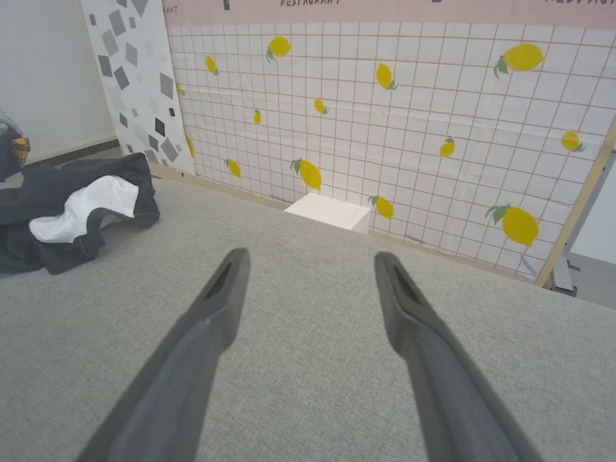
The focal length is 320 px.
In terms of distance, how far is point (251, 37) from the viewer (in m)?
0.919

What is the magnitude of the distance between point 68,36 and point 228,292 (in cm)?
214.3

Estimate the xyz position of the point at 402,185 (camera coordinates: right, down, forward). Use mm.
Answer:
(264, -126, 889)

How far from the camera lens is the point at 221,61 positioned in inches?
39.92

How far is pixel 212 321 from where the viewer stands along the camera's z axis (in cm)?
8.6

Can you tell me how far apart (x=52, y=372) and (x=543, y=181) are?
35.19 inches

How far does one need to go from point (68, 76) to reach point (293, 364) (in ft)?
6.797

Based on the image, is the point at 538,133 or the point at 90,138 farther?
the point at 90,138

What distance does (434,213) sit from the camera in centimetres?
87.7

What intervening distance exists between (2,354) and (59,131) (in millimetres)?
1902

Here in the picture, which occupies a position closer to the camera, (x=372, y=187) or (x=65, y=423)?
(x=65, y=423)

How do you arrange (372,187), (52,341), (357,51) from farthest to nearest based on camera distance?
(372,187), (357,51), (52,341)

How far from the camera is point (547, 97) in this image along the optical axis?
63.8 centimetres

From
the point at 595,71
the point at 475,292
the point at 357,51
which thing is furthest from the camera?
the point at 357,51

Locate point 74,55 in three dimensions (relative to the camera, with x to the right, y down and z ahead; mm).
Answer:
(-1237, -930, 1587)

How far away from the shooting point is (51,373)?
243mm

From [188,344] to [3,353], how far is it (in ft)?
1.008

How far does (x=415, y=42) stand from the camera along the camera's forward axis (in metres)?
0.716

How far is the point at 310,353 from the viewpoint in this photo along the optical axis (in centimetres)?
25.9

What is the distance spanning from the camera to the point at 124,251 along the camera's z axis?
1.254 ft

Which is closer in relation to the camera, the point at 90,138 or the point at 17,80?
the point at 17,80

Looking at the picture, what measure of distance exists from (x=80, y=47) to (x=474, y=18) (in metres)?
1.903

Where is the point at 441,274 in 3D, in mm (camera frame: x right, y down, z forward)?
(151, 50, 363)
